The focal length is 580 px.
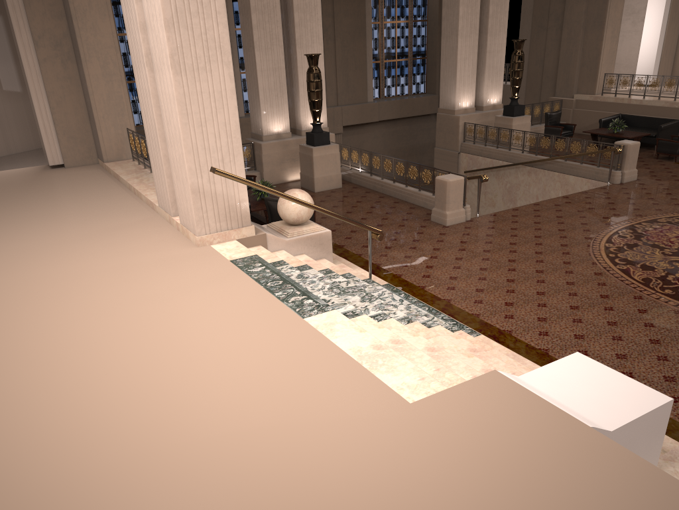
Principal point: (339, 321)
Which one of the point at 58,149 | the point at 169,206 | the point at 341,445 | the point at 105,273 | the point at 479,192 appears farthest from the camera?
the point at 58,149

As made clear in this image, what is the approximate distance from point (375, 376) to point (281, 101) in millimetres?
10936

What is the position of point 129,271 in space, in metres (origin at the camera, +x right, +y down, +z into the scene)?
(-2.29, -0.56, 6.39)

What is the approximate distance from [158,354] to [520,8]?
26168 millimetres

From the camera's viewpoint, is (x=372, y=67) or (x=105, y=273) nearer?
(x=105, y=273)

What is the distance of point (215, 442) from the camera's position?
363 cm

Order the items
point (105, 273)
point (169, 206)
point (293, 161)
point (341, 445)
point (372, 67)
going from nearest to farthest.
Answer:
point (341, 445) → point (105, 273) → point (169, 206) → point (293, 161) → point (372, 67)

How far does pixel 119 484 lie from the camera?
10.9 ft

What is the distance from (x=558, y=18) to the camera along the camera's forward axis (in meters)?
18.1

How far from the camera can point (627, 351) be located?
20.6 feet

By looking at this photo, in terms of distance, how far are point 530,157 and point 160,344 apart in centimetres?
1208

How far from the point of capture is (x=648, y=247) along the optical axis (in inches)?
357

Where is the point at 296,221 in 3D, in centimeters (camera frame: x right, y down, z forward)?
(-57, -134, 781)

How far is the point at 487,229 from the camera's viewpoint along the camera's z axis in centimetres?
1017

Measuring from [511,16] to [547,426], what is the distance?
2604 centimetres

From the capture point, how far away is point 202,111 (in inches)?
255

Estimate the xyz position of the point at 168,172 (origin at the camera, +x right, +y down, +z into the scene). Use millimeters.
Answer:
(-2208, -1926, 7554)

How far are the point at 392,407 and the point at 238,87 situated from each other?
1823cm

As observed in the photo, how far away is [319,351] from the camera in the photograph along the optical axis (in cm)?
460

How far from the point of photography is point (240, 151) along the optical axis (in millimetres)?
6853

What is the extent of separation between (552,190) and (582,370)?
1062 cm

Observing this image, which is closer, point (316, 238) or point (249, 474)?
point (249, 474)

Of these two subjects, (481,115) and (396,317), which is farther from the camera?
(481,115)
